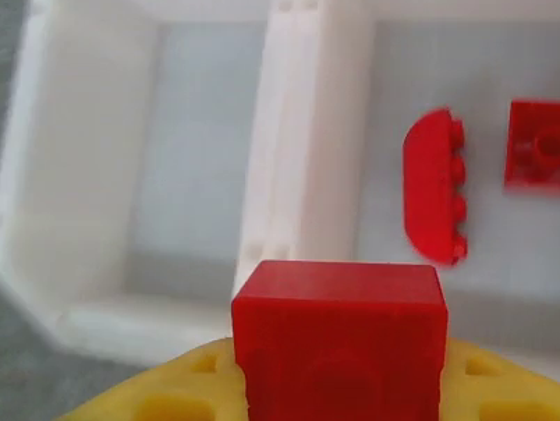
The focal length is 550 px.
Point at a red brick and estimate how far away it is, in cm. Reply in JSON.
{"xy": [339, 351], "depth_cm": 7.1}
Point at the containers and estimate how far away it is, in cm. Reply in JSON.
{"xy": [290, 45], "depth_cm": 19.1}
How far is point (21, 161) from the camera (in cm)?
21.9
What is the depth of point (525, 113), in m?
0.204
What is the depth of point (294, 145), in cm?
18.5
